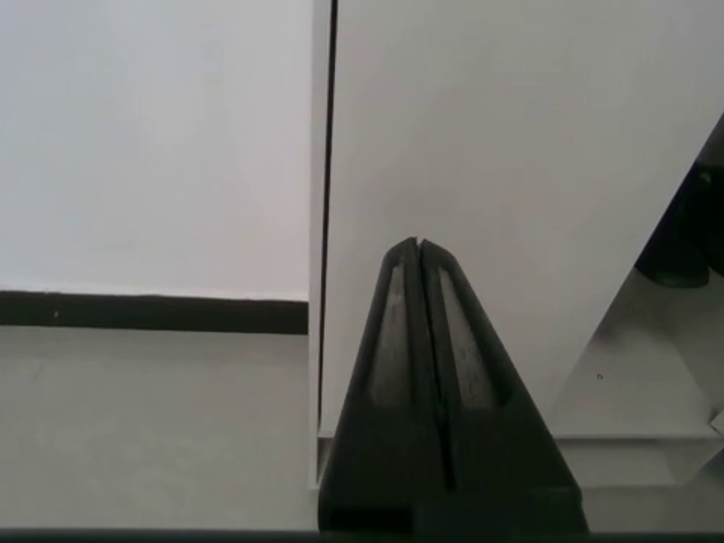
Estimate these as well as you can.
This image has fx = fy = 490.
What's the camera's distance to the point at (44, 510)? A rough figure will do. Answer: 58 centimeters.
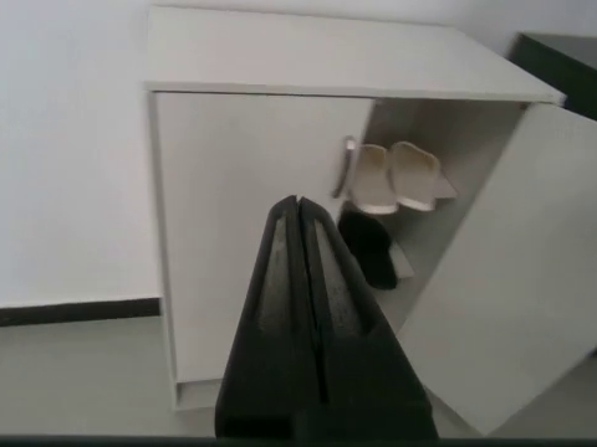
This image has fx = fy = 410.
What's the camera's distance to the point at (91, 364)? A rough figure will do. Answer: 91 centimeters.
